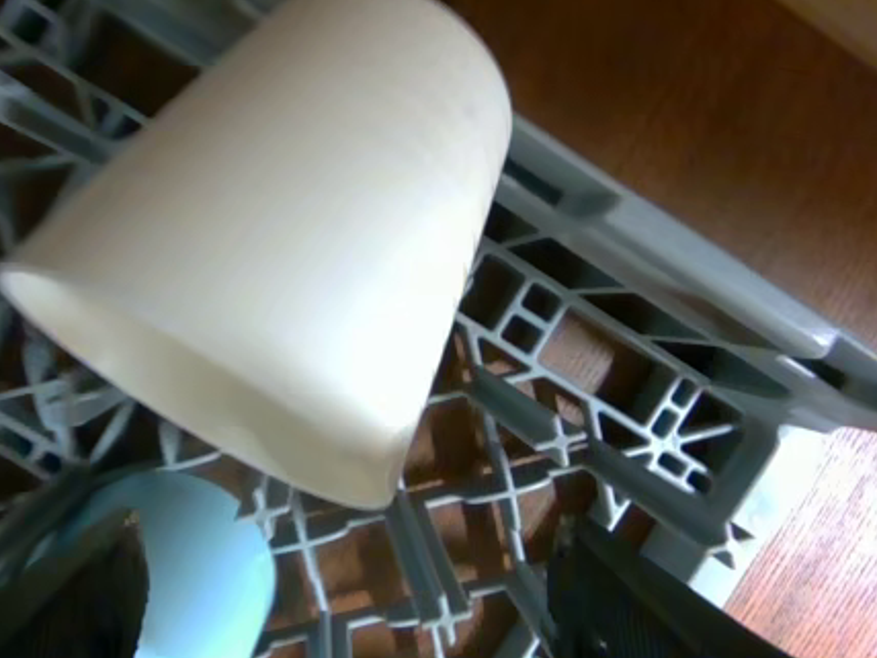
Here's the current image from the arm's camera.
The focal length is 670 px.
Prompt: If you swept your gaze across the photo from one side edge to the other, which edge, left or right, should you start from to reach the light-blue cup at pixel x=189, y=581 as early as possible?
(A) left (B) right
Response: (A)

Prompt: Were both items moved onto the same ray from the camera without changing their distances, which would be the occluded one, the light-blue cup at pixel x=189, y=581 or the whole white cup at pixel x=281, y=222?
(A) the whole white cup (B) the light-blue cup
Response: (B)

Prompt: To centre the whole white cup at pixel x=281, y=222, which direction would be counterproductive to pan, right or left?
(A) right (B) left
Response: (A)

